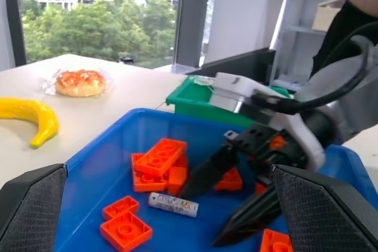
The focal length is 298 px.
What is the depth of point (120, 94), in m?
0.592
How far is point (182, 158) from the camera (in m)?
0.336
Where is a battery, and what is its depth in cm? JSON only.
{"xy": [173, 204], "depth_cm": 27.9}
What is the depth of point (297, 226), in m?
0.083
